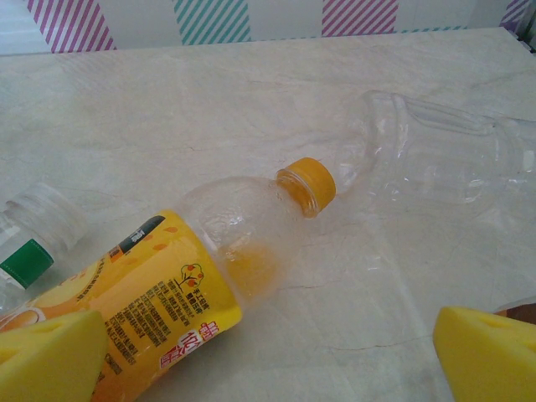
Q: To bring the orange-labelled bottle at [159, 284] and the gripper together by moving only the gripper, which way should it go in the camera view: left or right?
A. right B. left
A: B.
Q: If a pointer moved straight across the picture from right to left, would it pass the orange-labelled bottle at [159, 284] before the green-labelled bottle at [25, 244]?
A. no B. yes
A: B.
